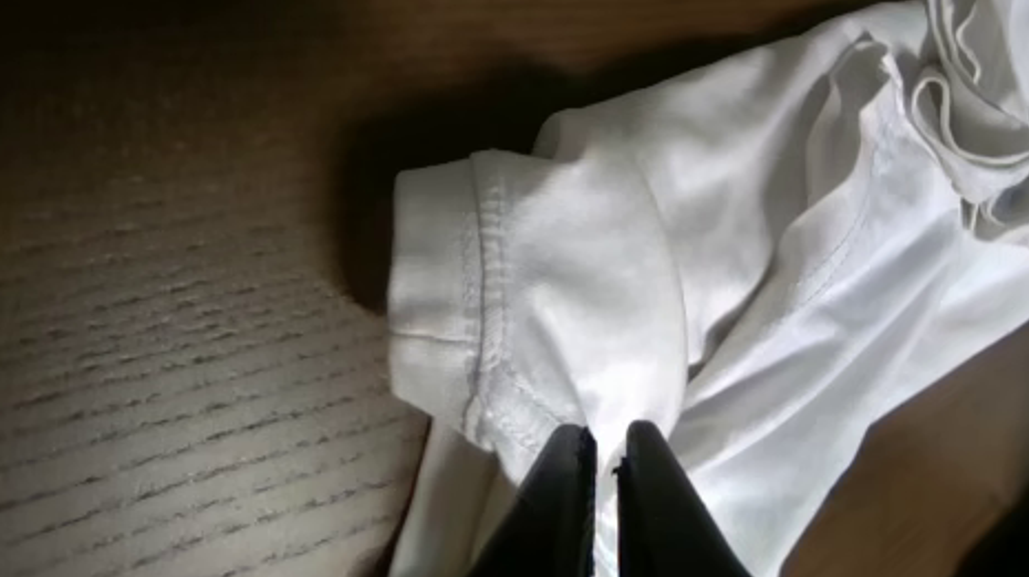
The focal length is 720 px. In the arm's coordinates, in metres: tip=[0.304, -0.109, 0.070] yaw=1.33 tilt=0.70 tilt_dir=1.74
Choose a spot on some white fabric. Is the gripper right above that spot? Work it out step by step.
White fabric: pixel (780, 228)
Spot straight below the gripper: (432, 349)
Gap right in the picture ~ 0.104 m
Gap up in the picture ~ 0.007 m
Picture right, in the arm's axes = (cos(yaw), sin(yaw)) = (cos(1.33), sin(1.33)) = (0.238, 0.971)
Picture up, in the arm's axes = (-sin(yaw), cos(yaw)) = (-0.971, 0.238)
Move = gap right * picture right + gap up * picture up = 0.104 * (0.238, 0.971) + 0.007 * (-0.971, 0.238) = (0.018, 0.103) m
Goal = tip + move = (0.304, -0.109) + (0.018, 0.103) = (0.322, -0.006) m
Distance to move = sqrt(0.018**2 + 0.103**2) = 0.105 m
Lined up (within 0.02 m)? 0.105 >= 0.02, so no
